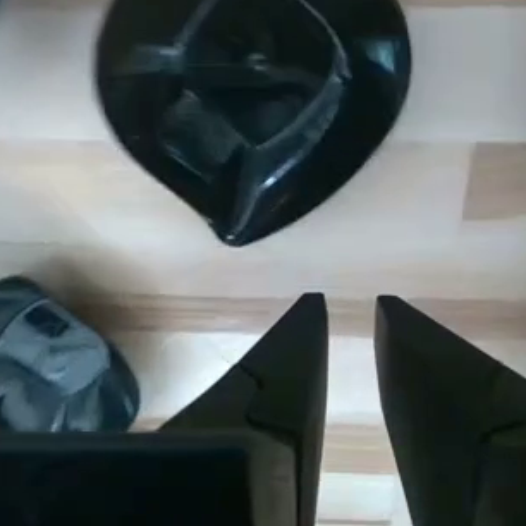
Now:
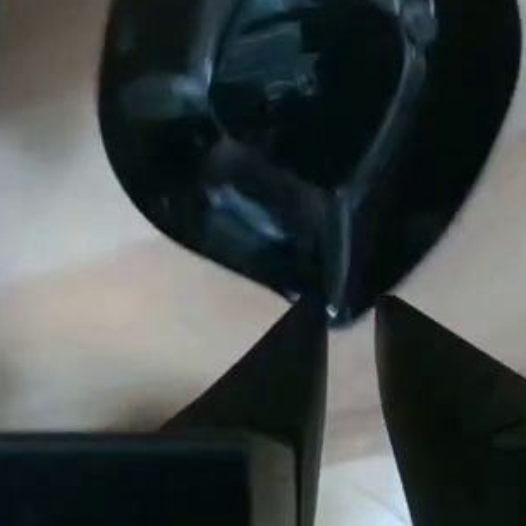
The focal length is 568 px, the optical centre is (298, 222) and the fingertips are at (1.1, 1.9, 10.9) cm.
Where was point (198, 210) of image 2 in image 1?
[155, 142]
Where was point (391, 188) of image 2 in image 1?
[296, 162]
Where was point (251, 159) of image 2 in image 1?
[204, 113]
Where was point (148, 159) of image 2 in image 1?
[129, 99]
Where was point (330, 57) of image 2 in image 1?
[280, 59]
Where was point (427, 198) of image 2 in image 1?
[319, 174]
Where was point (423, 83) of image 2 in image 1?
[338, 99]
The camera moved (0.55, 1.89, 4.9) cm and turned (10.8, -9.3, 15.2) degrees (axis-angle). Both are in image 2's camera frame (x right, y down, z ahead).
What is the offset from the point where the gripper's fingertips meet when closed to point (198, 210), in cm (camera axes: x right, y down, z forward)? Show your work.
Match in image 1: (155, 142)
Lens distortion: small
With the camera's turn undone = (155, 142) rotated by (-10.8, 9.3, -15.2) degrees = (248, 276)
Disparity in y = 276 − 210 = 66 px
Pixels from centre = 276 − 222 = 54 px
Depth = (focal length × move down − pixels from centre × move ahead) / disparity = (568 × 1.89 − 54 × 4.9) / 66 = (1073.52 − 264.6) / 66 = 808.92 / 66 = 12.3 cm
Right of the camera = (x − centre x) × depth / focal length = (198 − 298) × 12.3 / 568 = -2.2 cm
Down from the camera = (y − centre y) × depth / focal length = (210 − 222) × 12.3 / 568 = -0.3 cm
Offset = (right, down, depth) − fingertips = (-2.2, -0.3, 12.3) − (1.1, 1.9, 10.9) = (-3.3, -2.2, 1.4) cm
Would the fingertips close on that exact spot? no
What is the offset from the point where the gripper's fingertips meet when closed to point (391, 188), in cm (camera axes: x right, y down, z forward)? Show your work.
Match in image 1: (296, 162)
Lens distortion: small
With the camera's turn undone = (296, 162) rotated by (-10.8, 9.3, -15.2) degrees = (386, 259)
Disparity in y = 259 − 188 = 71 px
Pixels from centre = 259 − 222 = 37 px
Depth = (focal length × move down − pixels from centre × move ahead) / disparity = (568 × 1.89 − 37 × 4.9) / 71 = (1073.52 − 181.3) / 71 = 892.22 / 71 = 12.6 cm
Right of the camera = (x − centre x) × depth / focal length = (391 − 298) × 12.6 / 568 = 2.1 cm
Down from the camera = (y − centre y) × depth / focal length = (188 − 222) × 12.6 / 568 = -0.8 cm
Offset = (right, down, depth) − fingertips = (2.1, -0.8, 12.6) − (1.1, 1.9, 10.9) = (1.0, -2.7, 1.7) cm
Would the fingertips close on that exact spot? no
